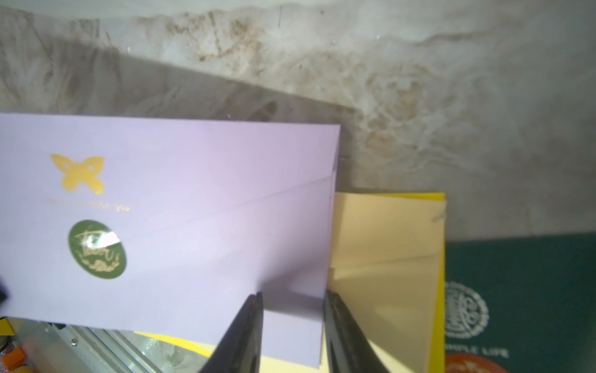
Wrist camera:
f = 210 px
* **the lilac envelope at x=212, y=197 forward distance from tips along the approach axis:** 1.8 centimetres.
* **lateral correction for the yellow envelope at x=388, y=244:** Right.
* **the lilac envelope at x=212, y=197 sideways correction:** Left 3.7 centimetres.
